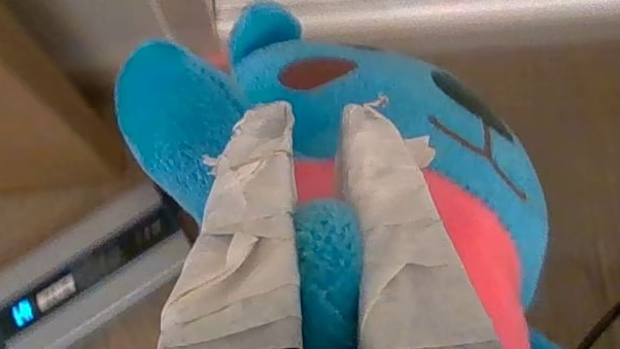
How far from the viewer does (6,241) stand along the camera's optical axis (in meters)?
0.724

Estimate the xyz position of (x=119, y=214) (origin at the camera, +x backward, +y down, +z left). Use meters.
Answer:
(-0.686, 0.042, 0.201)

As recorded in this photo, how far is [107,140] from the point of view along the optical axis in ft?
2.210

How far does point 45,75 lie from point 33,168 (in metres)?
0.175

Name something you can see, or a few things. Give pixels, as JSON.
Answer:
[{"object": "teal-blue plush toy", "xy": [407, 118]}]

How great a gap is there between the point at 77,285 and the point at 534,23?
56.2cm

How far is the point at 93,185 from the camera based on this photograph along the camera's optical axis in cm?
73.8

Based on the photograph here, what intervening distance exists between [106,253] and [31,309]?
0.093 metres

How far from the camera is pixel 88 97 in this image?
761 millimetres

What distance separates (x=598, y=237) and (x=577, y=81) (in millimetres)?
177

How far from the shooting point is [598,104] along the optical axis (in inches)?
30.51

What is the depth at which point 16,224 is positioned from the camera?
0.729 metres

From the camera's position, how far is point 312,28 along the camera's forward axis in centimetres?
71.9

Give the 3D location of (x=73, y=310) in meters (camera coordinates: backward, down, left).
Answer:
(-0.658, 0.138, 0.240)

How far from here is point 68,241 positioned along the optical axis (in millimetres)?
678
